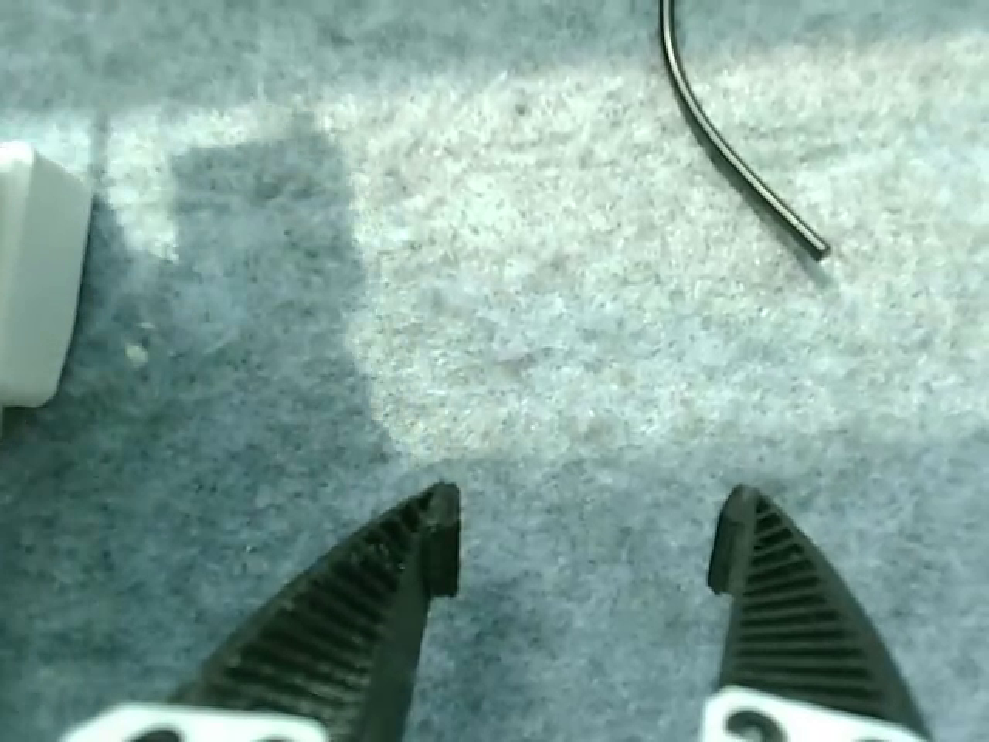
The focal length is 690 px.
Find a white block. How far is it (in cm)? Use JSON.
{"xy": [33, 294], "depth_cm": 13.6}
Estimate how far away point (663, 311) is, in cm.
14.2
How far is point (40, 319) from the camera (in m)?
0.14
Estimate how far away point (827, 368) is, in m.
0.14
